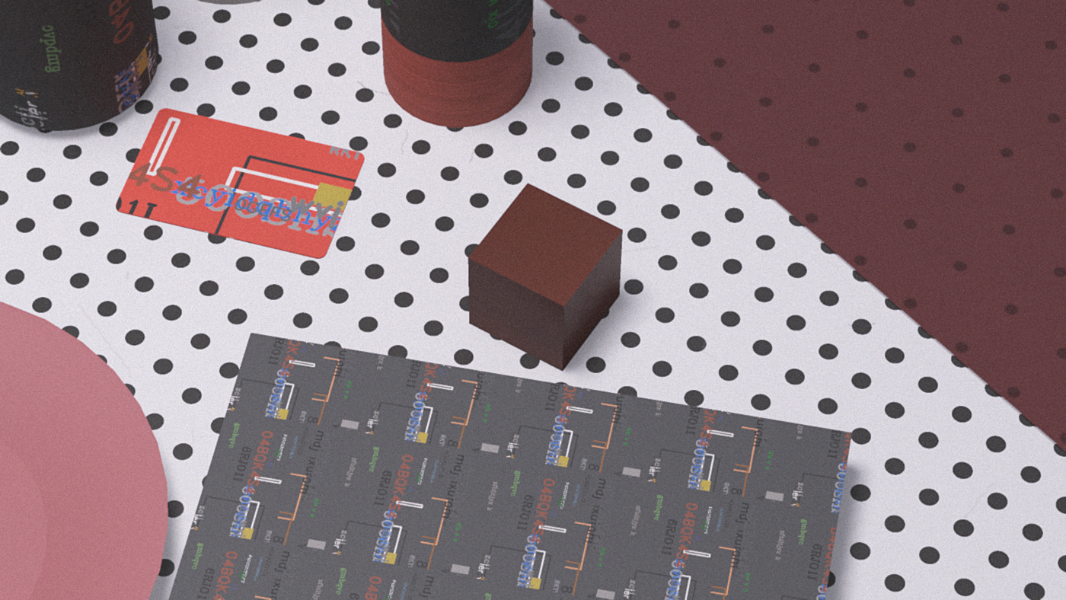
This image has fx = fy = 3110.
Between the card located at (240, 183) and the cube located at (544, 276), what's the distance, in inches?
5.7
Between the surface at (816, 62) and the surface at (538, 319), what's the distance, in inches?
52.5
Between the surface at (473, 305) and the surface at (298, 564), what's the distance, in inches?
5.3
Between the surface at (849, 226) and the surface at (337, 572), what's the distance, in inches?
51.6
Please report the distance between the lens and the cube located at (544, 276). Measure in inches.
44.8
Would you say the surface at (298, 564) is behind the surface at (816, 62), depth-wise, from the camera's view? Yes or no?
no
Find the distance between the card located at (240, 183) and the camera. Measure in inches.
47.8
